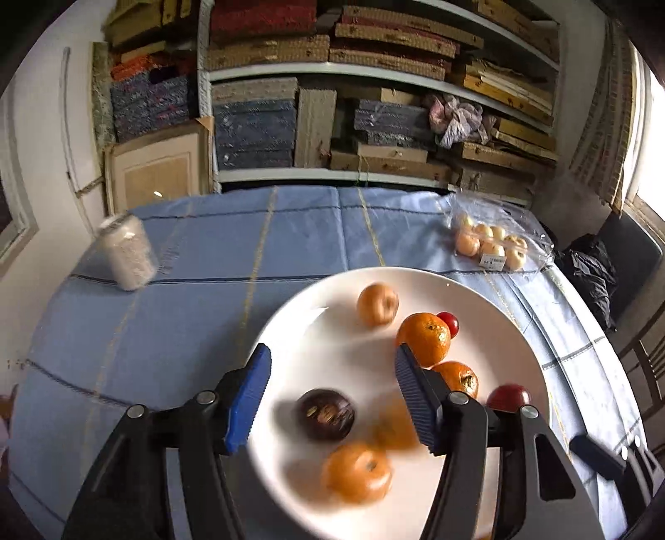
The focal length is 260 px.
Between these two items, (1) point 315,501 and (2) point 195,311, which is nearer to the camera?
(1) point 315,501

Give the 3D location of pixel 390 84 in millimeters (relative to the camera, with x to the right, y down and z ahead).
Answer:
(270, -950, 932)

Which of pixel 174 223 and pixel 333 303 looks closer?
pixel 333 303

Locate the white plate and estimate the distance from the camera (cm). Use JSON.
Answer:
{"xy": [488, 307], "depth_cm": 23.2}

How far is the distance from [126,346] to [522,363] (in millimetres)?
402

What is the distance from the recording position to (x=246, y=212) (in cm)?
39.9

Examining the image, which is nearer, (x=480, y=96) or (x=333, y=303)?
(x=333, y=303)

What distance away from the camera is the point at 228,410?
65 mm

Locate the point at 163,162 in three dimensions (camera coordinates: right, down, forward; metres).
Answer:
(-0.786, -0.555, 0.886)

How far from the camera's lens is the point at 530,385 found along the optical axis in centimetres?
17.1

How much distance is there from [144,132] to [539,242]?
1.60 m

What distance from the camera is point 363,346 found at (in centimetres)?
22.3

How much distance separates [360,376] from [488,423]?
0.475ft

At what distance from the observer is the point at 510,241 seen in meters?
0.34

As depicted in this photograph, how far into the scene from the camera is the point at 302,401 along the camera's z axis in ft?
0.53

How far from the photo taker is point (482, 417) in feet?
0.20

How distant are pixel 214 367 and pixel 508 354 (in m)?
0.28

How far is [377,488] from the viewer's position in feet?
0.36
